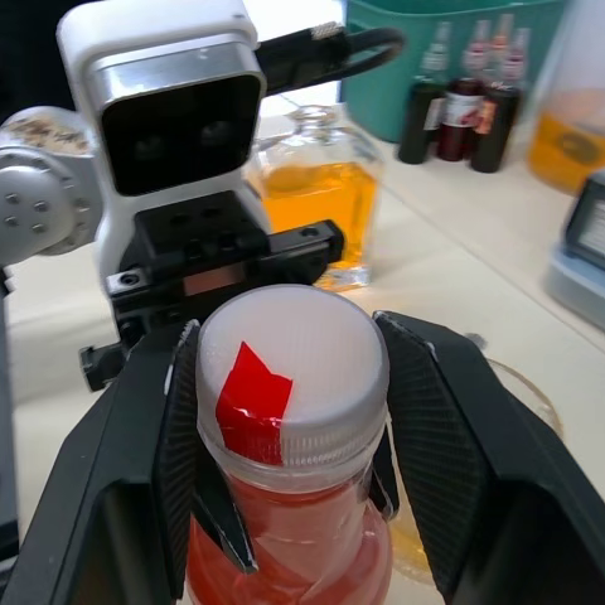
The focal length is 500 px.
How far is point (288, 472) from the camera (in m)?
0.084
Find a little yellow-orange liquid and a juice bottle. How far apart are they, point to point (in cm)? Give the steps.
Little yellow-orange liquid: at (300, 195), depth: about 33.9 cm
Juice bottle: at (293, 374), depth: about 8.6 cm
Gap across the image: about 8.8 cm
Depth gap = 33.9 - 8.6 = 25.3 cm
Total distance = sqrt(gap across the image^2 + depth gap^2) = sqrt(8.8^2 + 25.3^2) = 26.8 cm
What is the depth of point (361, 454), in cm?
8.6
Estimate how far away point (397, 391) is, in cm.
8.8
